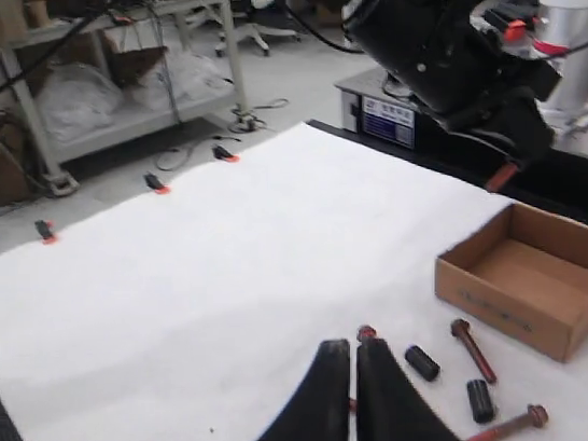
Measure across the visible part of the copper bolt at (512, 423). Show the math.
Real size ≈ 6.6 cm
Edges: (468, 438), (546, 412)
Size in pixels = √((546 - 468)² + (438 - 412)²) = 82 px
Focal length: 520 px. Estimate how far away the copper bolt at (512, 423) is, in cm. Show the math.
Depth = focal length × real size / size in pixels = 520 × 6.6 / 82 = 41.9 cm
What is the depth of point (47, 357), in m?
0.543
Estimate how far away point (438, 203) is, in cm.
70.3
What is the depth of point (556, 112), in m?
0.751
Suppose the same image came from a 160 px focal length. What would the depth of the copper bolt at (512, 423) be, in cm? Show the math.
Depth = focal length × real size / size in pixels = 160 × 6.6 / 82 = 12.9 cm
